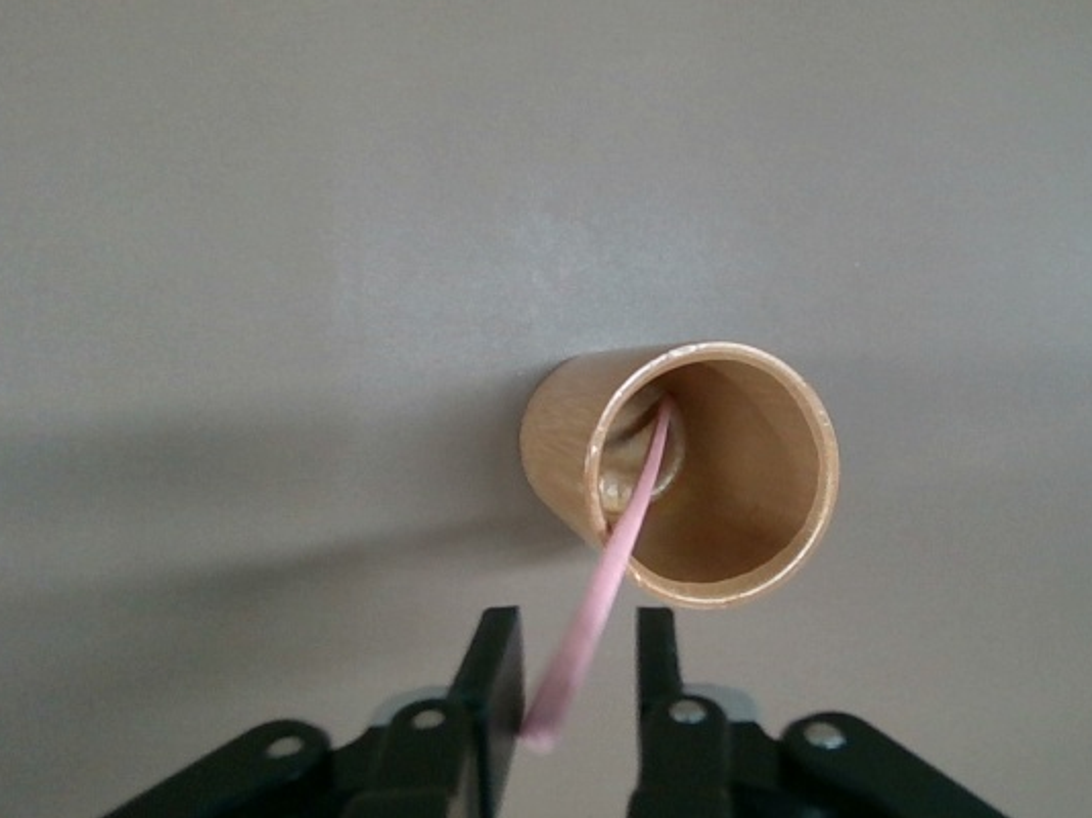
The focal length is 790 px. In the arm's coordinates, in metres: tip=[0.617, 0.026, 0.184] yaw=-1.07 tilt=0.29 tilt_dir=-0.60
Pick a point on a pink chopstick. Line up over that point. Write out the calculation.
Pink chopstick: at (594, 628)
Spot straight below the gripper: (578, 651)
Gap right in the image ≈ 0.003 m
Gap up in the image ≈ 0.005 m
Image right, in the arm's axes = (cos(yaw), sin(yaw)) = (cos(-1.07), sin(-1.07)) = (0.480, -0.877)
Image up, in the arm's axes = (-sin(yaw), cos(yaw)) = (0.877, 0.480)
Move = gap right × image right + gap up × image up = 0.003 × (0.480, -0.877) + 0.005 × (0.877, 0.480) = (0.006, 0.000) m
Target = tip + move = (0.617, 0.026) + (0.006, 0.000) = (0.623, 0.026) m
Length of the move = √(0.006² + 0.000²) = 0.006 m
Lined up before moving (within 0.02 m)? 0.006 < 0.02, so yes
